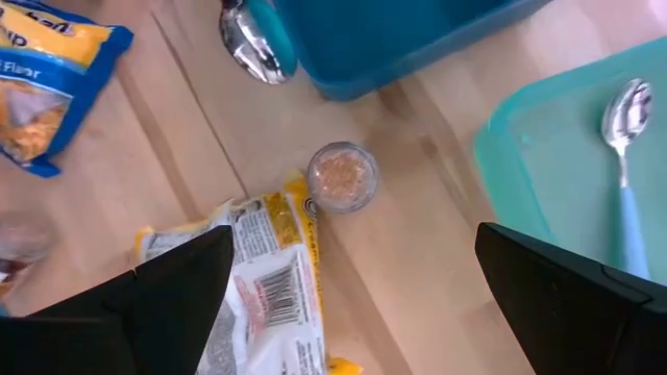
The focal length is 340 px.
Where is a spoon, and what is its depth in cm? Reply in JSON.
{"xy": [253, 34], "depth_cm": 23.3}
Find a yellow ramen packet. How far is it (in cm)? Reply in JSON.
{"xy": [274, 279], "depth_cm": 18.6}
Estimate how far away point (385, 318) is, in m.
0.230
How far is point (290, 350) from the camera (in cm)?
17.5
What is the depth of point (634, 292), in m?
0.063
